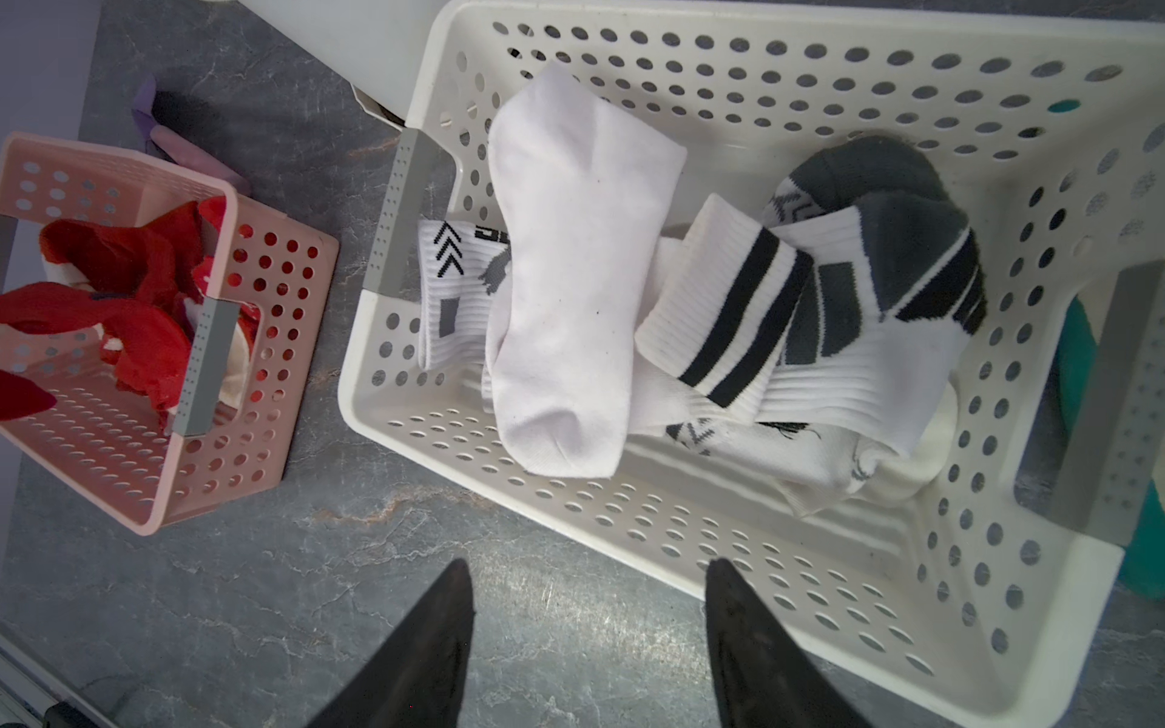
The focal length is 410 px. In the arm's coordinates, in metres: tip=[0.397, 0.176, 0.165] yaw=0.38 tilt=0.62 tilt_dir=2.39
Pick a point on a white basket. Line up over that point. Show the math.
White basket: at (948, 595)
Spot straight below the gripper: (661, 474)
Offset right in the picture ≈ 0.118 m
Offset up in the picture ≈ -0.032 m
Picture right, in the arm's axes = (cos(yaw), sin(yaw)) = (cos(0.38), sin(0.38)) = (0.929, 0.371)
Picture up, in the arm's axes = (-sin(yaw), cos(yaw)) = (-0.371, 0.929)
Move = offset right × picture right + offset up × picture up = 0.118 × (0.929, 0.371) + (-0.032) × (-0.371, 0.929) = (0.121, 0.014) m
Target = tip + move = (0.397, 0.176) + (0.121, 0.014) = (0.518, 0.190) m
Length of the move = √(0.121² + 0.014²) = 0.122 m
Lined up to begin with (within 0.02 m)? 0.122 ≥ 0.02, so no
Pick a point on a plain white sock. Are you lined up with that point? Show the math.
Plain white sock: at (584, 170)
Spot straight below the gripper: (661, 474)
Offset right in the picture ≈ -0.024 m
Offset up in the picture ≈ 0.136 m
Picture right, in the arm's axes = (cos(yaw), sin(yaw)) = (cos(0.38), sin(0.38)) = (0.929, 0.371)
Picture up, in the arm's axes = (-sin(yaw), cos(yaw)) = (-0.371, 0.929)
Move = offset right × picture right + offset up × picture up = -0.024 × (0.929, 0.371) + 0.136 × (-0.371, 0.929) = (-0.073, 0.117) m
Target = tip + move = (0.397, 0.176) + (-0.073, 0.117) = (0.324, 0.293) m
Length of the move = √((-0.073)² + 0.117²) = 0.138 m
Lined up (within 0.02 m)? 0.138 ≥ 0.02, so no
